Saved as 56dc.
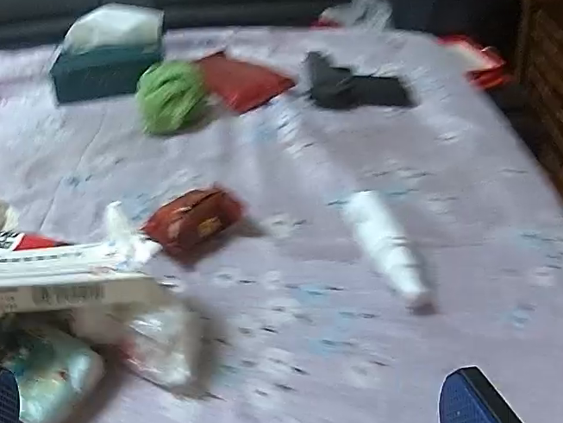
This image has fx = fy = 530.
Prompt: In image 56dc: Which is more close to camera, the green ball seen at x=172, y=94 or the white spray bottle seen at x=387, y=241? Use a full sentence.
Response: Of the green ball seen at x=172, y=94 and the white spray bottle seen at x=387, y=241, the camera is closer to the white spray bottle.

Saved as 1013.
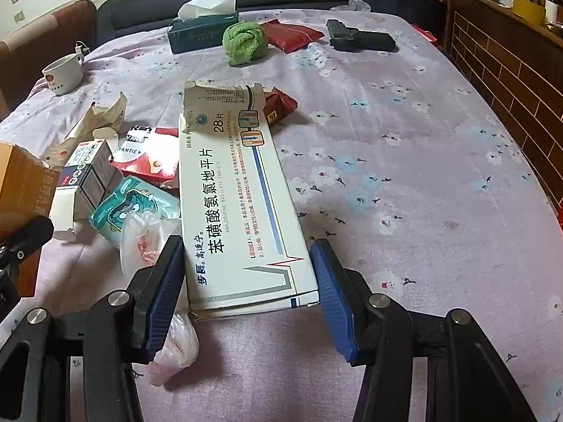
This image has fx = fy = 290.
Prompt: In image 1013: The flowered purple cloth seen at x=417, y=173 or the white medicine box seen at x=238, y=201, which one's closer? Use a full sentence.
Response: The nearer to the camera, of the white medicine box seen at x=238, y=201 and the flowered purple cloth seen at x=417, y=173, is the white medicine box.

